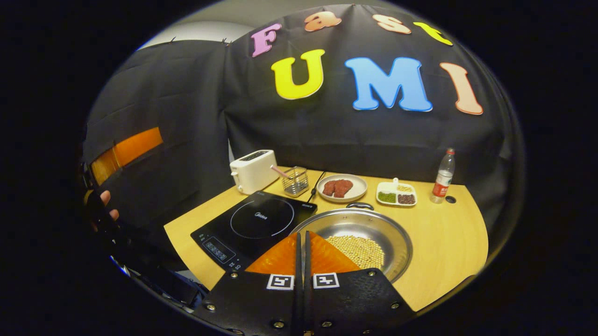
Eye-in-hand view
- Which is nearer in depth, the point at x=415, y=148 or the black induction cooktop seen at x=254, y=223?
- the black induction cooktop seen at x=254, y=223
- By what amount is the point at x=367, y=149 deeper than the point at x=409, y=99, in m?
- 0.203 m
- Let me know the depth of the white toaster seen at x=252, y=170. (Unit: m)
- 0.581 m
- I need to know which is nearer the camera, the point at x=415, y=109 or the point at x=321, y=142.
- the point at x=415, y=109
- What's the depth to the point at x=280, y=189, in m?
- 0.644 m
- The point at x=403, y=97 — depth, in m?
- 0.431 m
